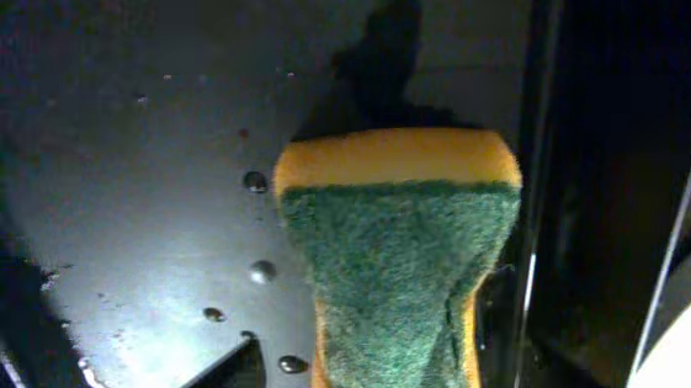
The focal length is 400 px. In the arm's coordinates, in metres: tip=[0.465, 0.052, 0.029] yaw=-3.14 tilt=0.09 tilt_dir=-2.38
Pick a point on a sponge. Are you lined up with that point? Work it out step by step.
Sponge: at (394, 278)
Where the gripper would land: (390, 351)
Error right in the image ≈ 0.001 m
Error up in the image ≈ 0.021 m
Image right, in the arm's axes = (cos(yaw), sin(yaw)) = (cos(-3.14), sin(-3.14)) = (-1.000, -0.002)
Image up, in the arm's axes = (-sin(yaw), cos(yaw)) = (0.002, -1.000)
Move = error right × image right + error up × image up = 0.001 × (-1.000, -0.002) + 0.021 × (0.002, -1.000) = (-0.001, -0.021) m
Target = tip + move = (0.465, 0.052) + (-0.001, -0.021) = (0.464, 0.031) m
Length of the move = √((-0.001)² + (-0.021)²) = 0.021 m
Lined up (within 0.02 m)? 0.021 ≥ 0.02, so no
